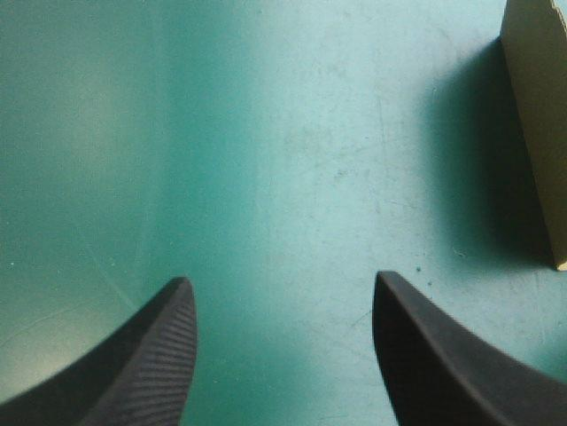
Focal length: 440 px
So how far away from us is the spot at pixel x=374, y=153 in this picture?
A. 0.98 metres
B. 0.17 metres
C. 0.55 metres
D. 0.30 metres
D. 0.30 metres

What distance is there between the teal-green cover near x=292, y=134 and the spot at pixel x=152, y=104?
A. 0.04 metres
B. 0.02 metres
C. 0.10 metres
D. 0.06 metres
C. 0.10 metres

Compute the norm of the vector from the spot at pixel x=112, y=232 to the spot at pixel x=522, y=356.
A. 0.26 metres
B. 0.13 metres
A. 0.26 metres

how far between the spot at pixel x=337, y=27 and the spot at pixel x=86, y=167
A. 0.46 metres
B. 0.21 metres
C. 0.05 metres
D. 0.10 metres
B. 0.21 metres

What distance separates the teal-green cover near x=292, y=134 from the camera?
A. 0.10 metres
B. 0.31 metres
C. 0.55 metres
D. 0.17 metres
B. 0.31 metres

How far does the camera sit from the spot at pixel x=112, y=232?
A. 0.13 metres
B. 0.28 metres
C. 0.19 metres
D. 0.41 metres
B. 0.28 metres

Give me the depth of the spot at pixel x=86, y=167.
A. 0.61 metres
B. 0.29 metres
B. 0.29 metres

